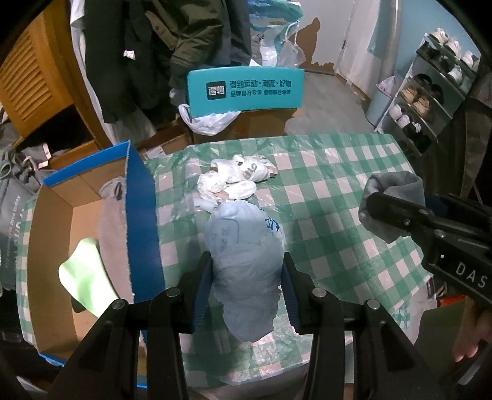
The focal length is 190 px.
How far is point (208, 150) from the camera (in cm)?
33.3
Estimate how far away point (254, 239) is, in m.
0.103
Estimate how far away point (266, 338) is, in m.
0.212
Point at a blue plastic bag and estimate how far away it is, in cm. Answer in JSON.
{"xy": [246, 258], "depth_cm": 9.7}
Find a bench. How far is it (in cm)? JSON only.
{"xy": [338, 196], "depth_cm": 33.8}
